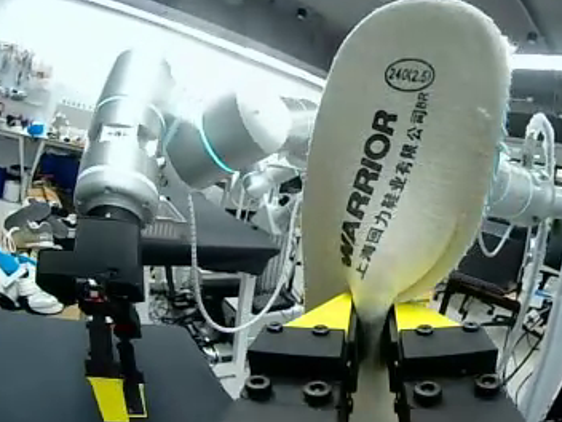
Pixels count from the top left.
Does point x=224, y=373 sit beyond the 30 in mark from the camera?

yes

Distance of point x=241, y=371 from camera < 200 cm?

yes

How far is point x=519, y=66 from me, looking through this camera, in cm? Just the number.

233.9

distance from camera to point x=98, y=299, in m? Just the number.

0.239

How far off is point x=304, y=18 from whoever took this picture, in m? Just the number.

4.656

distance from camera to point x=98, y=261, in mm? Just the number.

264

